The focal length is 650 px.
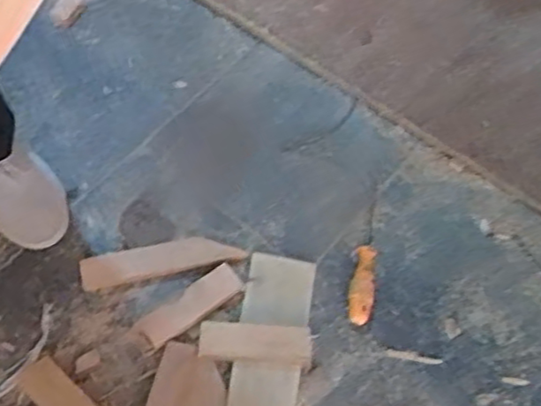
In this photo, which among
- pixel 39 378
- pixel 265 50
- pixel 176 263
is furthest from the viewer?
pixel 265 50

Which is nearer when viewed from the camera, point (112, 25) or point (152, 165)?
point (152, 165)

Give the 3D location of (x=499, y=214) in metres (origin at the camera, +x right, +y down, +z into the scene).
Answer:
(0.299, 0.014, 0.857)

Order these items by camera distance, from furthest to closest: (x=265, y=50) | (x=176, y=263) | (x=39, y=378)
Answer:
(x=265, y=50) > (x=176, y=263) > (x=39, y=378)

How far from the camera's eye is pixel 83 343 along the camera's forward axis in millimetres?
765

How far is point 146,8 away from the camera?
3.339 feet

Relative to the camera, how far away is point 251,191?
0.881m

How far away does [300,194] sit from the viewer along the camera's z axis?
87.9cm

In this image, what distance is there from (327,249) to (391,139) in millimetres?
201

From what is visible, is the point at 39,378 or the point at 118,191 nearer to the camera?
the point at 39,378

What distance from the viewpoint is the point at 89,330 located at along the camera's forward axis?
77.4 centimetres

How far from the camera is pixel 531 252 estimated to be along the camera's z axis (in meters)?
0.834

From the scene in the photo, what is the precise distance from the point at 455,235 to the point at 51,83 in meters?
0.606

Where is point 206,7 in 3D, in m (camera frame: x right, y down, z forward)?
(-0.099, -0.300, 1.000)

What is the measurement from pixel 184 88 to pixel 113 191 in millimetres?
197

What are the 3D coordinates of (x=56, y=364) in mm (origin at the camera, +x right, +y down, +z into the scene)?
(-246, 186, 747)

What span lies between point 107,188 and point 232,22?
12.90 inches

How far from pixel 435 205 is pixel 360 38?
11.01 inches

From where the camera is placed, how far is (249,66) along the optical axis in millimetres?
966

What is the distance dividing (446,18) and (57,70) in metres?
0.595

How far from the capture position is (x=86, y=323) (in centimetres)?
77.9

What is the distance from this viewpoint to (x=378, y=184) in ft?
2.911

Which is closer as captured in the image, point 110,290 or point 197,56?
point 110,290
